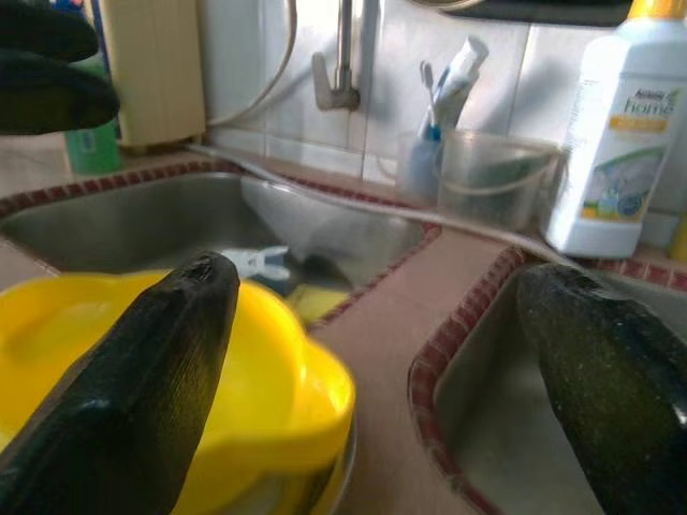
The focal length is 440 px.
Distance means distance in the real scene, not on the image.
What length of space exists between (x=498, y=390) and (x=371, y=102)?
0.400 m

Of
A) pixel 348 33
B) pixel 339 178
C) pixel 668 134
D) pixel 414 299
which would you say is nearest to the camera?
pixel 414 299

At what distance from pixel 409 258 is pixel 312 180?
26.2 centimetres

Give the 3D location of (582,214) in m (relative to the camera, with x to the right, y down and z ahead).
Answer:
(0.223, -0.034, 0.401)

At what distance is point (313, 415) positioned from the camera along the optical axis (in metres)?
0.147

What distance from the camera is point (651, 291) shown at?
0.400 meters

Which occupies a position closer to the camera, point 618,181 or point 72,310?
point 72,310

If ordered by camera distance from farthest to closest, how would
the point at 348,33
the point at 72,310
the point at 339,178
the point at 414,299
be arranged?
the point at 339,178, the point at 348,33, the point at 414,299, the point at 72,310

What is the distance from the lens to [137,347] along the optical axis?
6.3 centimetres

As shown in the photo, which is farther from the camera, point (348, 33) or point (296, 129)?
point (296, 129)

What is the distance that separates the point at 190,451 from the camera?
0.245 feet

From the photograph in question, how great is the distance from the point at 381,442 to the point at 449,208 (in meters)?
0.303

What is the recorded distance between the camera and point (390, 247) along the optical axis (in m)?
0.534

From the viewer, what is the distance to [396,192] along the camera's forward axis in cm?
55.3

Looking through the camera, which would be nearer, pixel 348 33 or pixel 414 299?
pixel 414 299

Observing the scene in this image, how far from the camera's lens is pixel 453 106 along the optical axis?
47.7cm

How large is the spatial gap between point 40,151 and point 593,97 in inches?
30.05

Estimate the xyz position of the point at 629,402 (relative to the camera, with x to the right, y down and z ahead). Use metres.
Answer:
(0.043, 0.023, 0.065)

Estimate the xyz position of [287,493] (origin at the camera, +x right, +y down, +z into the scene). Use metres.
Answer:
(-0.019, 0.080, 0.141)

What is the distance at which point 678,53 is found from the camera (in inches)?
13.42

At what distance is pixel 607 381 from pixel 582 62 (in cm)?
48.7

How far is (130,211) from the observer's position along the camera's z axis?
58.7 cm

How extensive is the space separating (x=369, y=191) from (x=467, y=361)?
1.027ft
